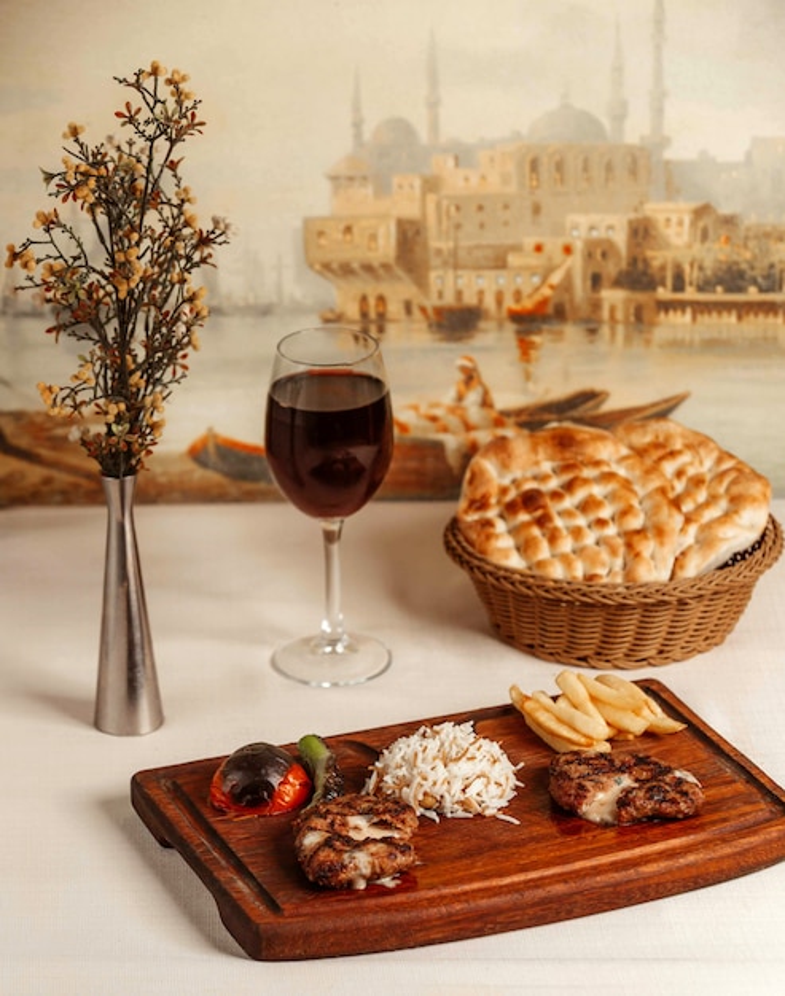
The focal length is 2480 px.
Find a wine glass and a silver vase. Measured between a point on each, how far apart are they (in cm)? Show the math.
Wine glass: at (328, 474), depth ≈ 143.3 cm
Silver vase: at (124, 629), depth ≈ 140.8 cm
Gap across the image ≈ 14.5 cm
Depth gap = 143.3 - 140.8 = 2.5 cm
Total distance = sqrt(gap across the image^2 + depth gap^2) = sqrt(14.5^2 + 2.5^2) = 14.7 cm
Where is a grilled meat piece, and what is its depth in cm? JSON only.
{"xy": [623, 788], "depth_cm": 128.7}
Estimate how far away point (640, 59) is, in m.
1.681
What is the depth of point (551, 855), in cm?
125.9
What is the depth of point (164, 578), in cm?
163.8
